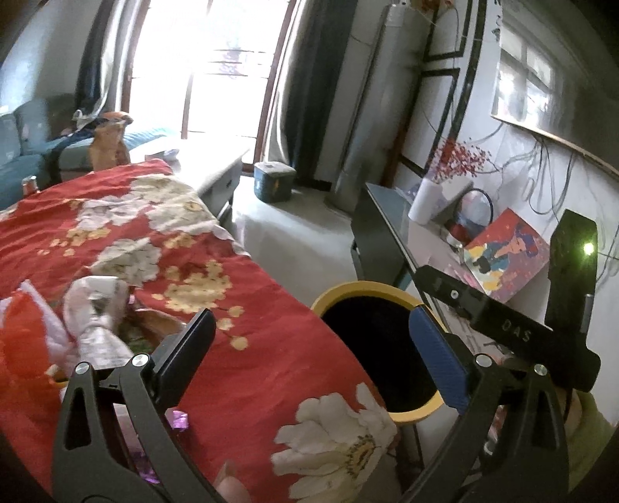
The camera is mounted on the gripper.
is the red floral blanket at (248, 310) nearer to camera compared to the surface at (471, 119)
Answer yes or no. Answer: Yes
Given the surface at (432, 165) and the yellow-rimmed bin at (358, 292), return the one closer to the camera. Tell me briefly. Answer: Going with the yellow-rimmed bin at (358, 292).
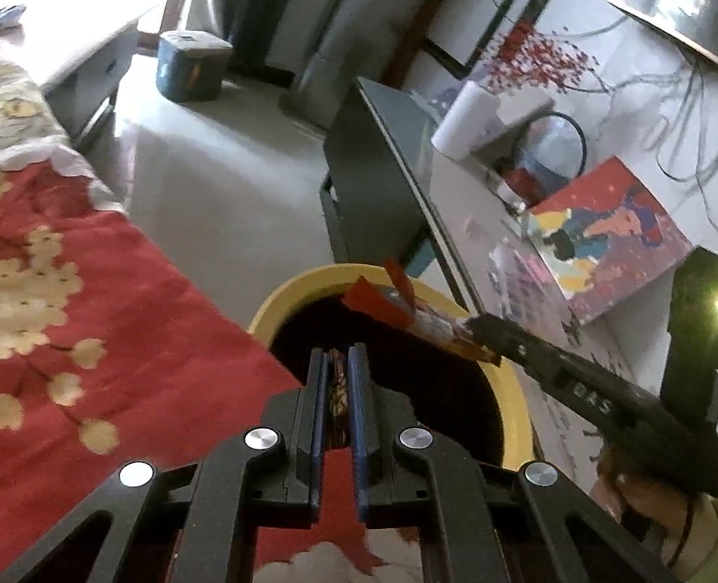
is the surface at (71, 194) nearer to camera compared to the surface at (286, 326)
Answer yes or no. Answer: Yes
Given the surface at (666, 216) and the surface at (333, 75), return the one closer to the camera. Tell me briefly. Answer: Going with the surface at (666, 216).
